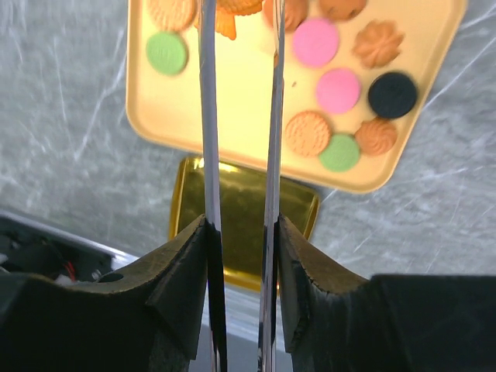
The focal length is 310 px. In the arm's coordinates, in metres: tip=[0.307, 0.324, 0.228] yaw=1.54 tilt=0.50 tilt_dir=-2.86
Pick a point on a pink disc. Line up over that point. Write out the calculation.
Pink disc: pixel (315, 38)
Going straight down, the gripper lands at: (281, 130)
Gap right in the image ≈ 0.029 m
Gap up in the image ≈ 0.091 m
Image right, in the arm's axes = (cos(yaw), sin(yaw)) = (cos(1.54), sin(1.54)) = (0.031, 1.000)
Image up, in the arm's axes = (-sin(yaw), cos(yaw)) = (-1.000, 0.031)
Move = gap right * image right + gap up * image up = 0.029 * (0.031, 1.000) + 0.091 * (-1.000, 0.031) = (-0.090, 0.032) m
Goal = tip + move = (0.307, 0.324) + (-0.090, 0.032) = (0.217, 0.356) m
Distance to move = sqrt((-0.090)^2 + 0.032^2) = 0.096 m
Lined up already (within 0.02 m)? 0.096 >= 0.02, so no
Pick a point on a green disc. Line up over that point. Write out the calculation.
Green disc: pixel (166, 48)
Going straight down, the gripper lands at: (281, 130)
Gap right in the image ≈ -0.123 m
Gap up in the image ≈ 0.083 m
Image right, in the arm's axes = (cos(yaw), sin(yaw)) = (cos(1.54), sin(1.54)) = (0.031, 1.000)
Image up, in the arm's axes = (-sin(yaw), cos(yaw)) = (-1.000, 0.031)
Move = gap right * image right + gap up * image up = -0.123 * (0.031, 1.000) + 0.083 * (-1.000, 0.031) = (-0.087, -0.120) m
Goal = tip + move = (0.307, 0.324) + (-0.087, -0.120) = (0.220, 0.204) m
Distance to move = sqrt((-0.087)^2 + (-0.120)^2) = 0.148 m
Lined up already (within 0.02 m)? 0.148 >= 0.02, so no
